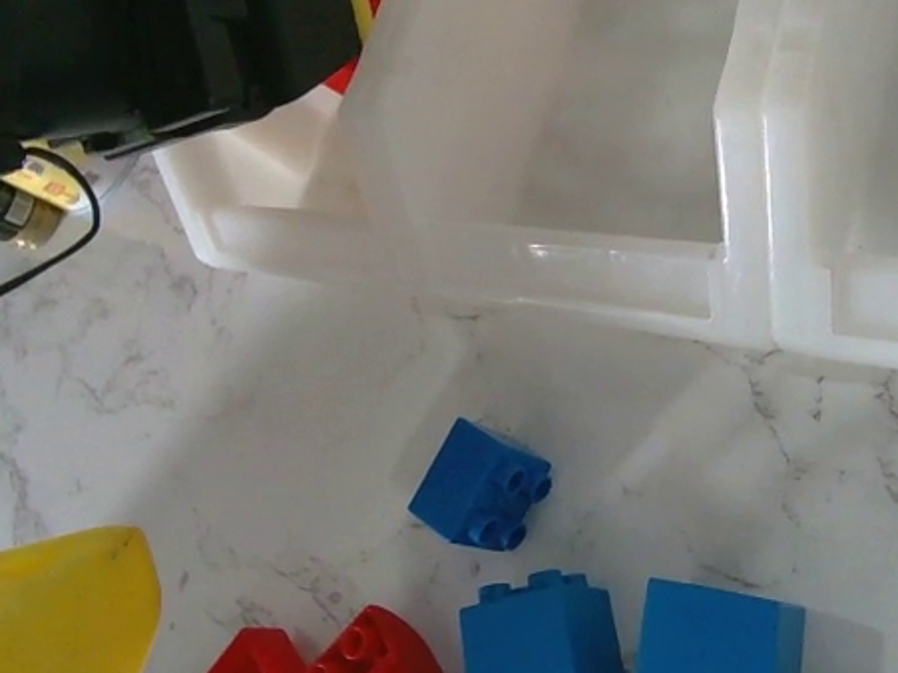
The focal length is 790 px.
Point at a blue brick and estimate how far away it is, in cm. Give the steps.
Location: (540, 642)
Opposite edges: (467, 668), (619, 652)
Size in pixels = √((619 − 467)² + (668 − 652)²) = 153 px
Real size ≈ 4.1 cm
Depth = focal length × real size ÷ size in pixels = 790 × 4.1 ÷ 153 = 21.2 cm
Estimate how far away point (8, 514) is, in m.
0.376
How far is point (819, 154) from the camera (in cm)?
18.1
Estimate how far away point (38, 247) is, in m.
0.460
